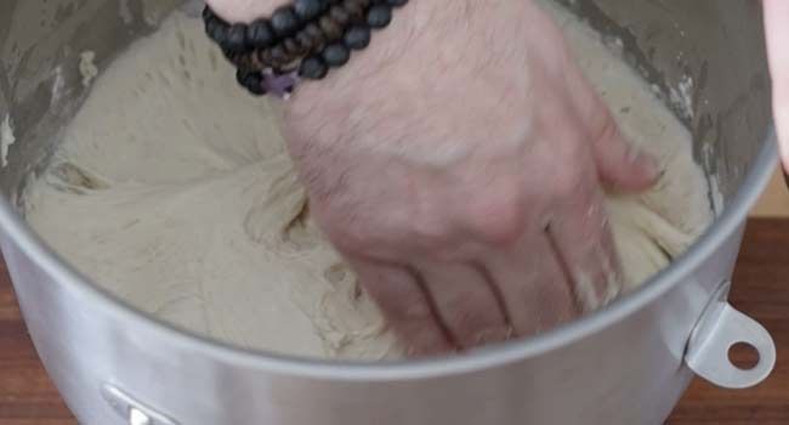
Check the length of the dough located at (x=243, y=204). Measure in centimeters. 23.1
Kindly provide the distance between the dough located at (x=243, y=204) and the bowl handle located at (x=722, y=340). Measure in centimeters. 19.6
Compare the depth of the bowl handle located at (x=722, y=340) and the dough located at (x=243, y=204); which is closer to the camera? bowl handle
